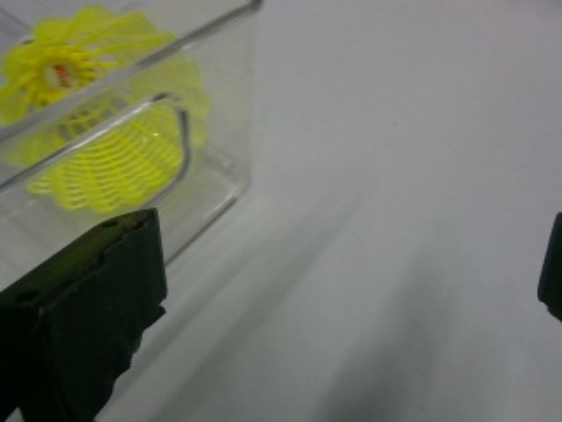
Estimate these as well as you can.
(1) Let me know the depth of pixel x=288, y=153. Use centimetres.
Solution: 17.5 centimetres
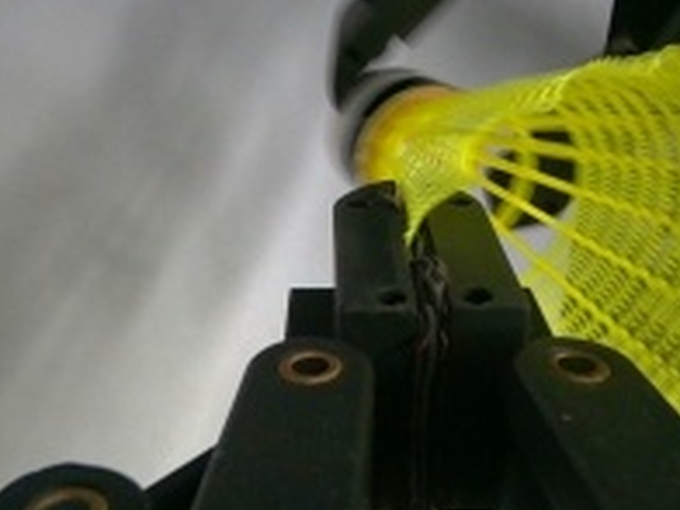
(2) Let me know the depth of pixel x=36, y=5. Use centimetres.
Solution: 21.0 centimetres
